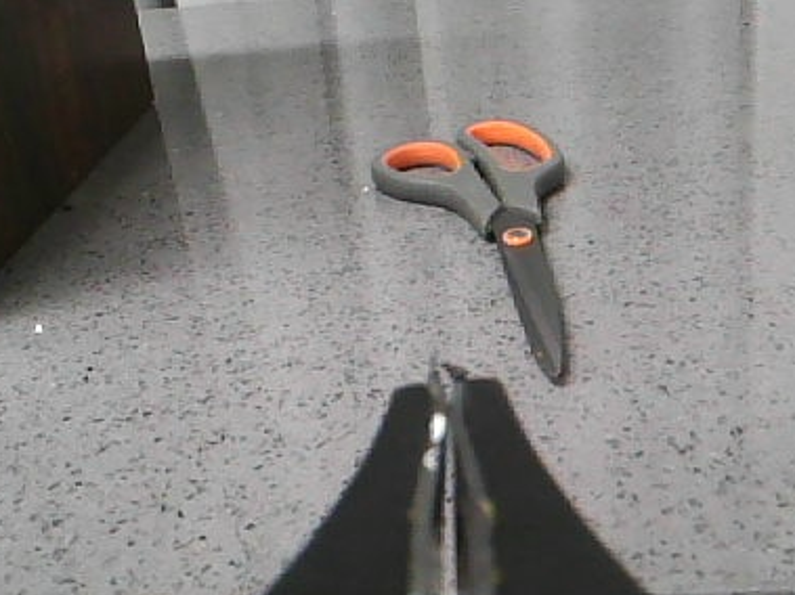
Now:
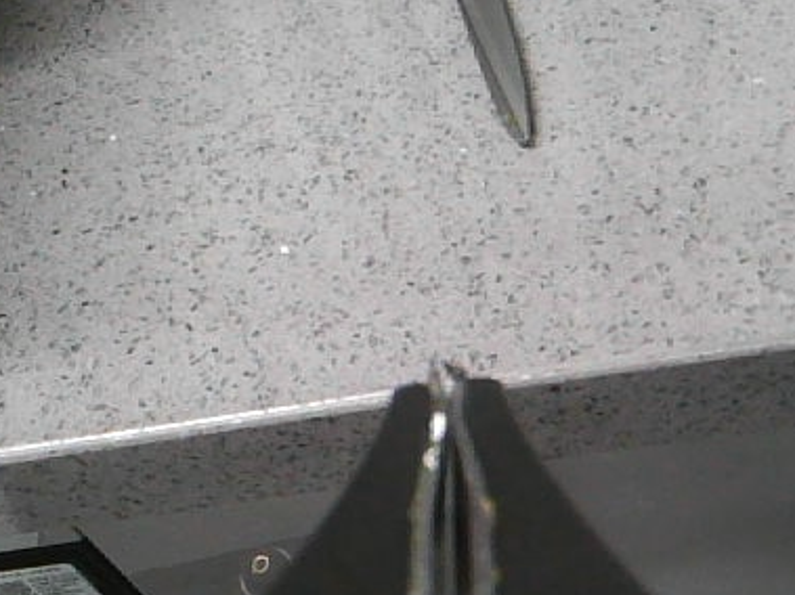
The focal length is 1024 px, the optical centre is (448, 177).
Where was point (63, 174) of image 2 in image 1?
[88, 371]
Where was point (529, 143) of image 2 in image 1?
[561, 380]
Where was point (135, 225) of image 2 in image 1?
[147, 419]
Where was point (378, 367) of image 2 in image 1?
hidden
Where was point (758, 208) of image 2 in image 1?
out of view
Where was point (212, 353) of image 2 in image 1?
[200, 540]
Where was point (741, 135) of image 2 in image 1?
[780, 393]
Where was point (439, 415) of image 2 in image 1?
on the gripper
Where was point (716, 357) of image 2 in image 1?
out of view
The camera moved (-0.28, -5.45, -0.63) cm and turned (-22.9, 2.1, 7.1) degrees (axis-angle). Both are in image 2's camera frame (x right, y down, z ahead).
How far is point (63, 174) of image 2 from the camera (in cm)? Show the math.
Match in image 1: (88, 371)
Lens distortion: small
Corrected for the turn = (88, 371) rotated by (22.9, -2.1, -7.1) degrees = (48, 3)
Shift in y = 3 - 174 = -171 px
Pixels from centre = 3 - 177 = -174 px
Depth = (focal length × move down - pixels from centre × move ahead) / shift = (1024 × (-5.45) - (-174) × (-0.63)) / (-171) = (-5580.8 - 109.62) / (-171) = -5690.42 / (-171) = 33.3 cm
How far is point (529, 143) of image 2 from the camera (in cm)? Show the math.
Match in image 1: (561, 380)
Lens distortion: small
Corrected for the turn = (561, 380) rotated by (22.9, -2.1, -7.1) degrees = (522, -47)
Shift in y = -47 - 143 = -190 px
Pixels from centre = -47 - 177 = -224 px
Depth = (focal length × move down - pixels from centre × move ahead) / shift = (1024 × (-5.45) - (-224) × (-0.63)) / (-190) = (-5580.8 - 141.12) / (-190) = -5721.92 / (-190) = 30.1 cm
